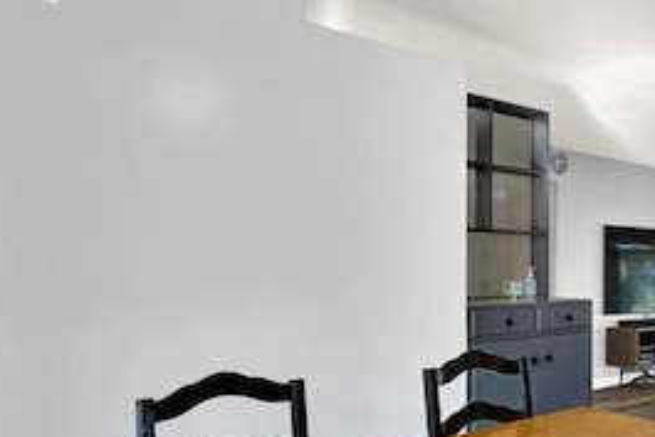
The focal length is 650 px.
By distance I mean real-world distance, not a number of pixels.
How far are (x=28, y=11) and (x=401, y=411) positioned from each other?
191cm

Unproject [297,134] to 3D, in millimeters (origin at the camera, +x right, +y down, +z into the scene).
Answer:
(-76, -308, 2599)

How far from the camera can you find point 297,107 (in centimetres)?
261

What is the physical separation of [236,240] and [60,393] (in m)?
0.70

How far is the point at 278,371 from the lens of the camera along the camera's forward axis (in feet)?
8.21

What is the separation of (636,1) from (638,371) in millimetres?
4691

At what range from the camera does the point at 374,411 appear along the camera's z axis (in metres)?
2.72

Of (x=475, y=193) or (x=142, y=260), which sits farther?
(x=475, y=193)

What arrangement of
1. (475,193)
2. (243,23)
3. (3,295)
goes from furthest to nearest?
(475,193) > (243,23) > (3,295)

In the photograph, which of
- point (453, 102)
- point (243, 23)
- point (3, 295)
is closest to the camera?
point (3, 295)

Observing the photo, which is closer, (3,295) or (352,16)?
(3,295)

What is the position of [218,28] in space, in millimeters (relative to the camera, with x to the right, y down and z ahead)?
(-329, -644, 2481)

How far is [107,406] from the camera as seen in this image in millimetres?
2224

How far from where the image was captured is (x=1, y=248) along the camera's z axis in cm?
215

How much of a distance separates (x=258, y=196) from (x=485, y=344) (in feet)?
4.93

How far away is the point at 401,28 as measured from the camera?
356 centimetres

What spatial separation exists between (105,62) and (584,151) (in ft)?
16.7

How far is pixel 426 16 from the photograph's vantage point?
3357 mm

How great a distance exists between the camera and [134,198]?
231 centimetres

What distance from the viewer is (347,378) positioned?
8.72 ft

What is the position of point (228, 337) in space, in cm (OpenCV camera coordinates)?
(-31, 42, 241)

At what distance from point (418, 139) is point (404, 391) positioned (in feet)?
3.64
